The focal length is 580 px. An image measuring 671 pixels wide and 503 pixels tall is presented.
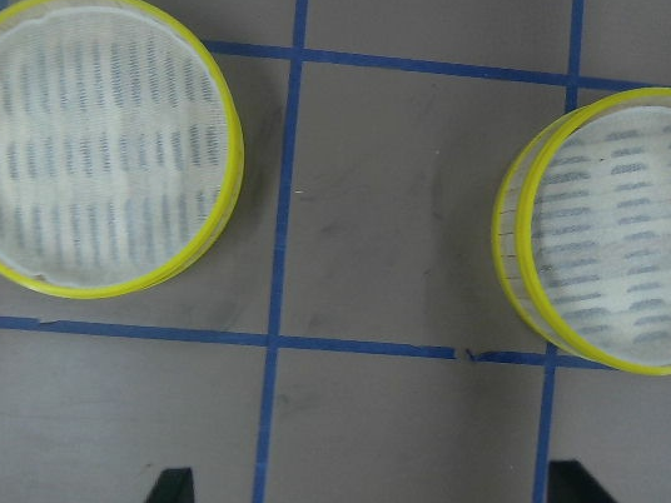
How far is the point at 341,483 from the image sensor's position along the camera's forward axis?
1.585ft

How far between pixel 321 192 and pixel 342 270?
0.068 metres

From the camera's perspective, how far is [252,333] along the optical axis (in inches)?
18.85

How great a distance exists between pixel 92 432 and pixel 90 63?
0.967ft

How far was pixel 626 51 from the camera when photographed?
0.504m

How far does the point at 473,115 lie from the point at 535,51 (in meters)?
0.077

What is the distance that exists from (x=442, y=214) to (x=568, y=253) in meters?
0.108

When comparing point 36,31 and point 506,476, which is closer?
point 36,31

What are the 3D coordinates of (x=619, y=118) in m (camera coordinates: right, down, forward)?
(0.232, -0.109, 0.478)

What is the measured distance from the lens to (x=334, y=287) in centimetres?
48.4

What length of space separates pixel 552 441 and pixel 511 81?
0.310m

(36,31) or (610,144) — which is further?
(610,144)

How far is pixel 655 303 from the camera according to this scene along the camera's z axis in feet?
1.587

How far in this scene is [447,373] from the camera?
0.491 meters

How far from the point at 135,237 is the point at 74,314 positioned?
0.287ft

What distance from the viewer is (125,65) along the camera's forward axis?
0.446 metres

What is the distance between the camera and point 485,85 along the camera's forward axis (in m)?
0.495

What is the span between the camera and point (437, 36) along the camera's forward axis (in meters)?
0.491

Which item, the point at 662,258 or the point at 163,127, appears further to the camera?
the point at 662,258

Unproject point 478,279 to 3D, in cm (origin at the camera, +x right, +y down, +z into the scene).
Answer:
(12.2, 2.4, 49.5)

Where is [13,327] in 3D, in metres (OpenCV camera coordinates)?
(-0.262, 0.062, 0.465)
